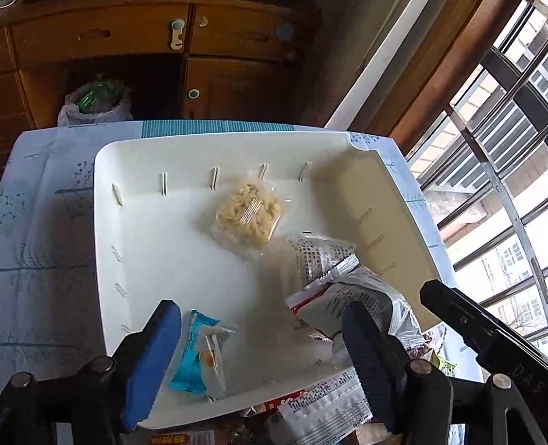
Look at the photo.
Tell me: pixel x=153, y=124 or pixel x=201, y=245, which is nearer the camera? pixel x=201, y=245
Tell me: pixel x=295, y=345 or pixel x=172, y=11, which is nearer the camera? pixel x=295, y=345
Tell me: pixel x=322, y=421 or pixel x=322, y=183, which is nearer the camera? pixel x=322, y=421
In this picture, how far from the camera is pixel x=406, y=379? 7.2 cm
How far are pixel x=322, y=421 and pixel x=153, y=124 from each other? 39.9 cm
